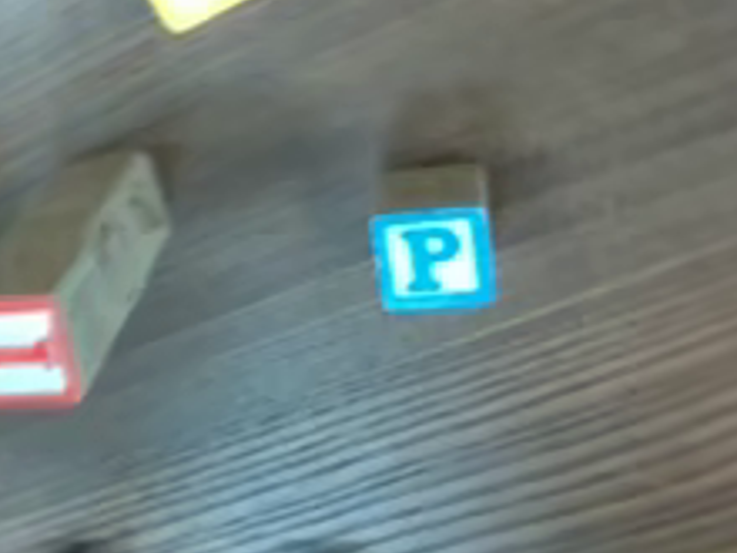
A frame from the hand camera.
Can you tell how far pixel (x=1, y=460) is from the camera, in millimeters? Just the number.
390
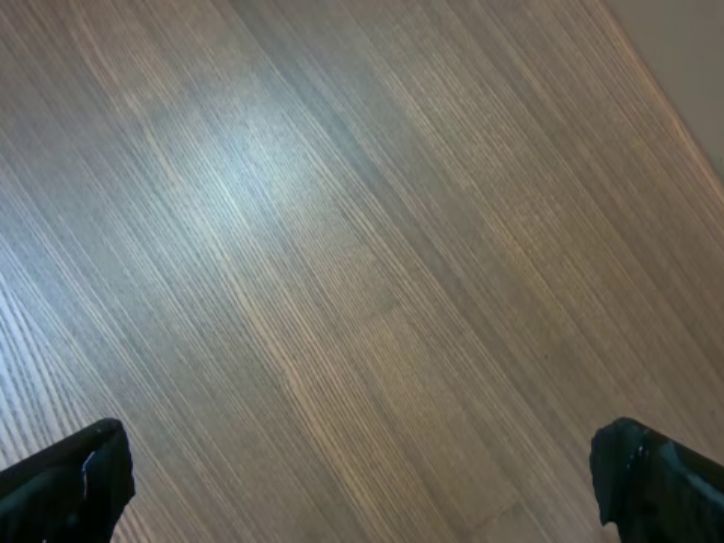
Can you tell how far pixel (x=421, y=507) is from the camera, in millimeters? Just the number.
337
